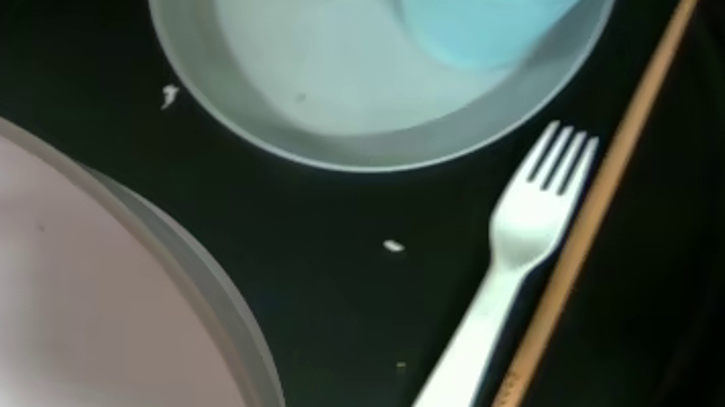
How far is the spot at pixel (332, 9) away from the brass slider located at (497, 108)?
This image doesn't seem to have a brass slider in it.
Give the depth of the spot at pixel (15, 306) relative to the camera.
11.7 cm
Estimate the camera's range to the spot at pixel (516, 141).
27.3 cm
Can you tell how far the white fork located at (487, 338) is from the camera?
25.6 cm
